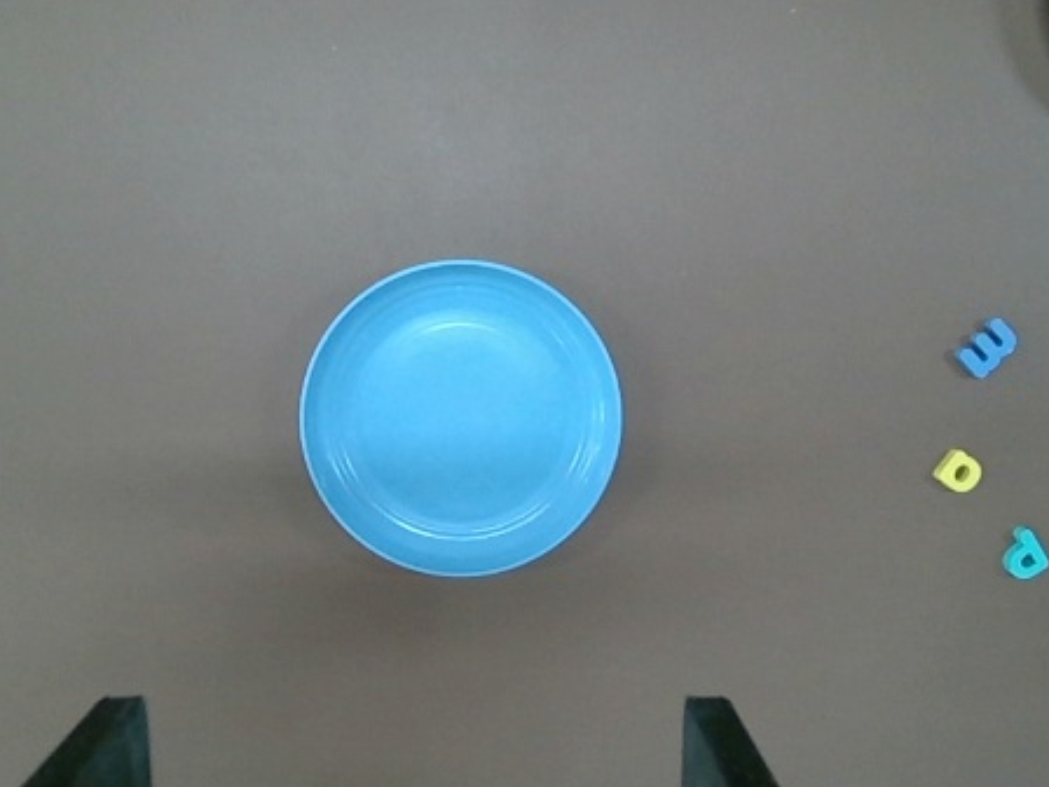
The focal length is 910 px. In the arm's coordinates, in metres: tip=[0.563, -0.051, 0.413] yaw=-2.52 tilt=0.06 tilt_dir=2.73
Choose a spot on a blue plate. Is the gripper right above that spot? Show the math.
Blue plate: pixel (460, 392)
Going straight down, the gripper lands at: (440, 381)
Gap right in the picture ≈ 0.013 m
Gap up in the picture ≈ -0.007 m
Picture right, in the arm's axes = (cos(yaw), sin(yaw)) = (cos(-2.52), sin(-2.52)) = (-0.813, -0.582)
Picture up, in the arm's axes = (-sin(yaw), cos(yaw)) = (0.582, -0.813)
Move = gap right * picture right + gap up * picture up = 0.013 * (-0.813, -0.582) + (-0.007) * (0.582, -0.813) = (-0.015, -0.002) m
New position = tip + move = (0.563, -0.051) + (-0.015, -0.002) = (0.548, -0.053) m
Length of the move = sqrt((-0.015)^2 + (-0.002)^2) = 0.015 m
Lined up (within 0.02 m)? 0.015 < 0.02, so yes
